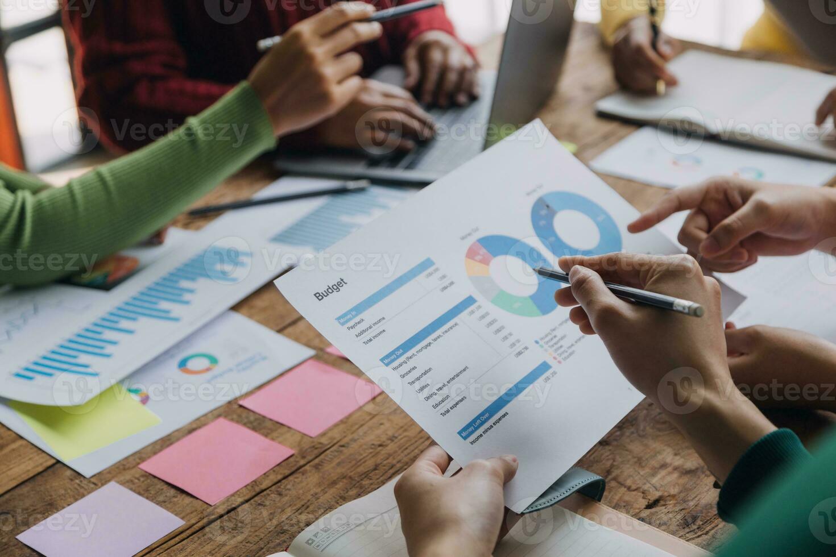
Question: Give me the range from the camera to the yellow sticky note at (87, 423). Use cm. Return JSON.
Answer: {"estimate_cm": 75.8}

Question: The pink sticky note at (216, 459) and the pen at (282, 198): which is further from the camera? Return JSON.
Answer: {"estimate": "pen"}

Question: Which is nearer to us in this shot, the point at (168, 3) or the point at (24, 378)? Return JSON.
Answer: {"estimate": "point at (24, 378)"}

